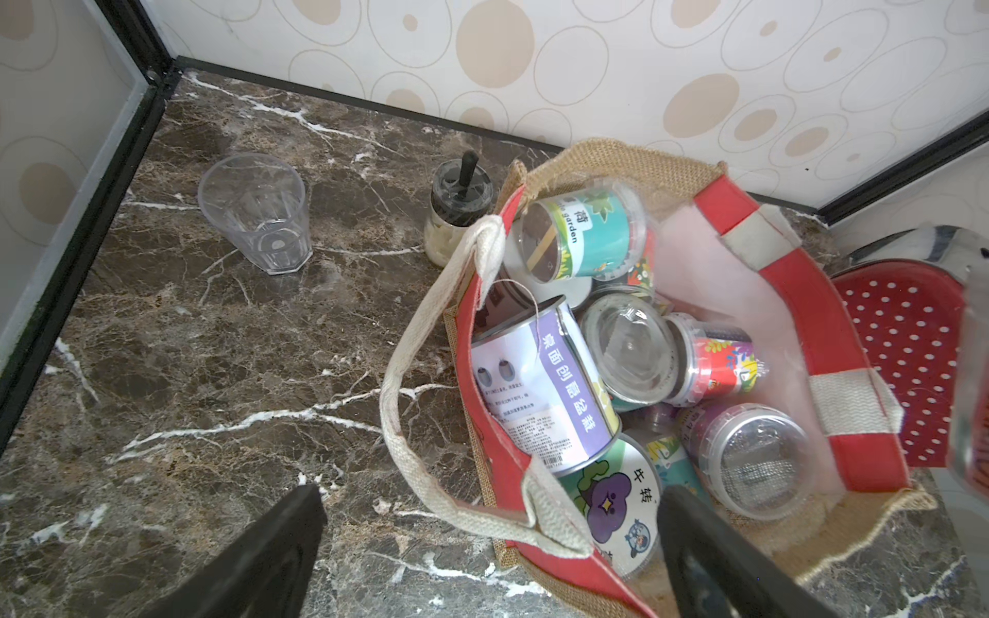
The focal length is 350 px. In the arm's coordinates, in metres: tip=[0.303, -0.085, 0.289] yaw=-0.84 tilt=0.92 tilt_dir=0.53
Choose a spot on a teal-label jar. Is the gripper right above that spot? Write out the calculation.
Teal-label jar: pixel (589, 236)
Going straight down, the gripper lands at: (418, 485)
Gap right in the picture ≈ 0.082 m
Gap up in the picture ≈ 0.138 m
Picture right, in the arm's axes = (cos(yaw), sin(yaw)) = (cos(-0.84), sin(-0.84)) = (0.667, -0.745)
Picture up, in the arm's axes = (-sin(yaw), cos(yaw)) = (0.745, 0.667)
Move = gap right * picture right + gap up * picture up = 0.082 * (0.667, -0.745) + 0.138 * (0.745, 0.667) = (0.158, 0.031) m
Goal = tip + move = (0.303, -0.085) + (0.158, 0.031) = (0.461, -0.054) m
Length of the move = sqrt(0.158^2 + 0.031^2) = 0.161 m
Lined up (within 0.02 m)? 0.161 >= 0.02, so no
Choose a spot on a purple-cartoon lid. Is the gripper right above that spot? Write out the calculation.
Purple-cartoon lid: pixel (615, 498)
Going straight down, the gripper lands at: (418, 485)
Gap right in the picture ≈ 0.108 m
Gap up in the picture ≈ -0.005 m
Picture right, in the arm's axes = (cos(yaw), sin(yaw)) = (cos(-0.84), sin(-0.84)) = (0.667, -0.745)
Picture up, in the arm's axes = (-sin(yaw), cos(yaw)) = (0.745, 0.667)
Move = gap right * picture right + gap up * picture up = 0.108 * (0.667, -0.745) + (-0.005) * (0.745, 0.667) = (0.068, -0.084) m
Goal = tip + move = (0.303, -0.085) + (0.068, -0.084) = (0.371, -0.169) m
Length of the move = sqrt(0.068^2 + (-0.084)^2) = 0.108 m
Lined up (within 0.02 m)? 0.108 >= 0.02, so no
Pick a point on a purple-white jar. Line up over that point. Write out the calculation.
Purple-white jar: pixel (546, 384)
Going straight down, the gripper lands at: (418, 485)
Gap right in the picture ≈ 0.049 m
Gap up in the picture ≈ 0.049 m
Picture right, in the arm's axes = (cos(yaw), sin(yaw)) = (cos(-0.84), sin(-0.84)) = (0.667, -0.745)
Picture up, in the arm's axes = (-sin(yaw), cos(yaw)) = (0.745, 0.667)
Move = gap right * picture right + gap up * picture up = 0.049 * (0.667, -0.745) + 0.049 * (0.745, 0.667) = (0.069, -0.004) m
Goal = tip + move = (0.303, -0.085) + (0.069, -0.004) = (0.372, -0.089) m
Length of the move = sqrt(0.069^2 + (-0.004)^2) = 0.069 m
Lined up to begin with (within 0.02 m)? 0.069 >= 0.02, so no
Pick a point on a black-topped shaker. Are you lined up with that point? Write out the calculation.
Black-topped shaker: pixel (455, 208)
Going straight down, the gripper lands at: (418, 485)
Gap right in the picture ≈ 0.009 m
Gap up in the picture ≈ 0.230 m
Picture right, in the arm's axes = (cos(yaw), sin(yaw)) = (cos(-0.84), sin(-0.84)) = (0.667, -0.745)
Picture up, in the arm's axes = (-sin(yaw), cos(yaw)) = (0.745, 0.667)
Move = gap right * picture right + gap up * picture up = 0.009 * (0.667, -0.745) + 0.230 * (0.745, 0.667) = (0.177, 0.147) m
Goal = tip + move = (0.303, -0.085) + (0.177, 0.147) = (0.480, 0.062) m
Length of the move = sqrt(0.177^2 + 0.147^2) = 0.230 m
Lined up (within 0.02 m)? 0.230 >= 0.02, so no
